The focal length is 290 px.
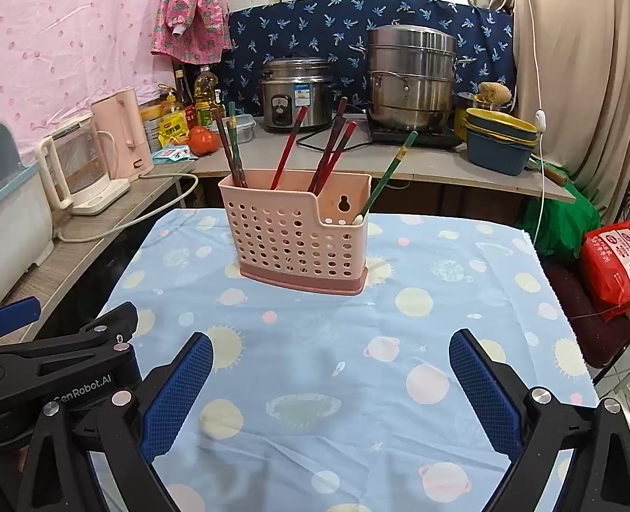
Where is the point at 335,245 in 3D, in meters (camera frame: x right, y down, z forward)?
(0.024, -0.012, 0.351)

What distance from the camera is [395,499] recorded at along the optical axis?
0.600 feet

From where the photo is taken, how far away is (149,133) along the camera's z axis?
83.6 cm

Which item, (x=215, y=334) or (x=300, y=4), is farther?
(x=300, y=4)

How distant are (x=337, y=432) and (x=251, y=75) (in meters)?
1.310

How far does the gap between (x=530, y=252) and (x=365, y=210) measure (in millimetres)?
354

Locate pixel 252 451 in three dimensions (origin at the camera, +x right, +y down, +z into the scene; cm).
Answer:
(-6.2, 18.6, 23.2)

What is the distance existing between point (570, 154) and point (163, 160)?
1.503 metres

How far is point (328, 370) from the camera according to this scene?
0.992 feet

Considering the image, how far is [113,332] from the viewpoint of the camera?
0.111 m

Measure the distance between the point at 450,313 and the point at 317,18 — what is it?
115.0cm

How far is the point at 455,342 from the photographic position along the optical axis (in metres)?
0.101

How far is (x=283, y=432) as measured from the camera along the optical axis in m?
0.249

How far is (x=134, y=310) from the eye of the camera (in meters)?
0.152

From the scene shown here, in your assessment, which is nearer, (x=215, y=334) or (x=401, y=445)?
(x=401, y=445)

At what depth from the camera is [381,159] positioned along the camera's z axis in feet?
2.377

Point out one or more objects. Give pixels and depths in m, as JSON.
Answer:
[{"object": "pot", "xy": [410, 77], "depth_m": 0.668}, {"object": "pink holder", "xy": [296, 238], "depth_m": 0.358}, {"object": "counter", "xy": [424, 163], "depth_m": 0.702}, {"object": "cooker", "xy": [296, 94], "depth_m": 0.839}, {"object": "table", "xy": [424, 408], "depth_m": 0.252}]

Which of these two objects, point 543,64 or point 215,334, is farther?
point 543,64
